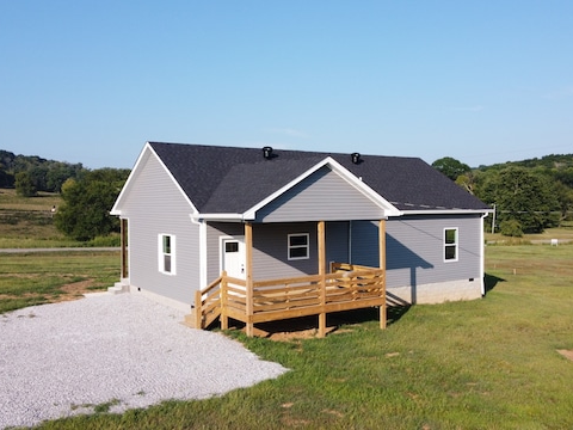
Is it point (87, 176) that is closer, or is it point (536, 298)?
point (536, 298)

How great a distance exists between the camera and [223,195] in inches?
634

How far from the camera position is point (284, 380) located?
10738 mm

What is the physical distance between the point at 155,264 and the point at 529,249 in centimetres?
3702

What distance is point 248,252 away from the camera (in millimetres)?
13927

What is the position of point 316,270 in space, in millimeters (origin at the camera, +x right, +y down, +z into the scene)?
(922, 1674, 17476)

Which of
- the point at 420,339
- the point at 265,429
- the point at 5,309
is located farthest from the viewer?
the point at 5,309

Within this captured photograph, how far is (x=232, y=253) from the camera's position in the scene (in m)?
16.4

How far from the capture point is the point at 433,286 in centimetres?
1983

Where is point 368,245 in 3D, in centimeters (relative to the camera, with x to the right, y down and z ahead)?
(263, 98, 1856)

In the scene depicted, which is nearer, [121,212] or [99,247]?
[121,212]

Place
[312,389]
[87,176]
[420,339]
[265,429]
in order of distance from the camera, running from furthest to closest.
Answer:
[87,176]
[420,339]
[312,389]
[265,429]

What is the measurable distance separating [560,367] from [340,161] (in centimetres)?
1161

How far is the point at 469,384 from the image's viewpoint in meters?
10.7

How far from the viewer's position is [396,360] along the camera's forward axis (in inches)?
483

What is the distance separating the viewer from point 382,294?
1584 cm

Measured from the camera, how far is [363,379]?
35.8 ft

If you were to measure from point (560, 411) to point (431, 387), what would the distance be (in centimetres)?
216

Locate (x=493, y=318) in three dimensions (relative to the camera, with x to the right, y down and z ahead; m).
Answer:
(6.11, 3.05, 16.89)

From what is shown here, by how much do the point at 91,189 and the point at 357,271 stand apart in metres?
46.0

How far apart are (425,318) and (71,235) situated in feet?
148

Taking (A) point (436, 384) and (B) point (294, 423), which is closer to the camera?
(B) point (294, 423)

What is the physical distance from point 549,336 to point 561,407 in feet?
18.4
